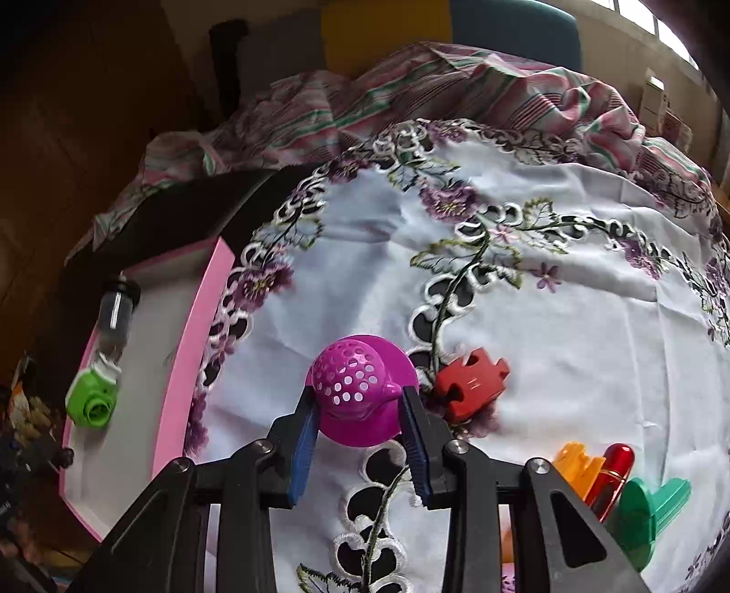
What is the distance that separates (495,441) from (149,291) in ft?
1.21

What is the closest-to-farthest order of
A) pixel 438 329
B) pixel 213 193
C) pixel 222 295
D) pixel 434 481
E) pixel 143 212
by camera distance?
pixel 434 481, pixel 438 329, pixel 222 295, pixel 213 193, pixel 143 212

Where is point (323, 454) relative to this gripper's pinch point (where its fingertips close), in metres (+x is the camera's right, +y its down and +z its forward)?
(-0.022, 0.045, 0.025)

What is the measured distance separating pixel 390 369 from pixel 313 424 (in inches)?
1.79

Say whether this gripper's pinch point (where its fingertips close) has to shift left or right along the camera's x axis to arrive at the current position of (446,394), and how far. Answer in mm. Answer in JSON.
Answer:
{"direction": "right", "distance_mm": 50}

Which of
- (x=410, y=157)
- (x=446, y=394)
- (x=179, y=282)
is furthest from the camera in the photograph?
(x=410, y=157)

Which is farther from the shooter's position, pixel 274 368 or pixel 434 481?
pixel 274 368

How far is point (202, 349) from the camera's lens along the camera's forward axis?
20.0 cm

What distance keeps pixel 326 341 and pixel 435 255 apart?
112 mm

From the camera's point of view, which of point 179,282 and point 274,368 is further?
point 179,282

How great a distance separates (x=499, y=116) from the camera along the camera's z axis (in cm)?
30.1

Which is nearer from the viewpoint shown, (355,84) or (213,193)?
(213,193)

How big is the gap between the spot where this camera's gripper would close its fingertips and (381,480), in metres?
0.06

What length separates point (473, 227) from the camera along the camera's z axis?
229 mm

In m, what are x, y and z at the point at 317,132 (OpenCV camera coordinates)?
(-0.078, -0.359, 0.449)

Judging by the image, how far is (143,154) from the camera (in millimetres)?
521

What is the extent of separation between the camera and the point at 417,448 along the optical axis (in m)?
0.08

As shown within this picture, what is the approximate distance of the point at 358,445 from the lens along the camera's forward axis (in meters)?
0.12

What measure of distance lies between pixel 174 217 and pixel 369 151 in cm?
33.3

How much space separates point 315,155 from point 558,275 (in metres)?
0.46

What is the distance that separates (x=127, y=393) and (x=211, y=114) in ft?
4.91

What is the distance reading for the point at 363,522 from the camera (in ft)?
0.42

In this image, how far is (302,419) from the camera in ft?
0.29

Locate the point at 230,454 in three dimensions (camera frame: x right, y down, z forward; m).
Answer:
(-0.086, 0.090, 0.158)

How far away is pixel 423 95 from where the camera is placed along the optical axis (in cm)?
37.0

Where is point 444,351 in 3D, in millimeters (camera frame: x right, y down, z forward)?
(57, 22, 179)

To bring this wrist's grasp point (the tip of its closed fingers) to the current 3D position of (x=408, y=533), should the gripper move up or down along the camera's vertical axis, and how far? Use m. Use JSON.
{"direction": "down", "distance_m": 0.084}
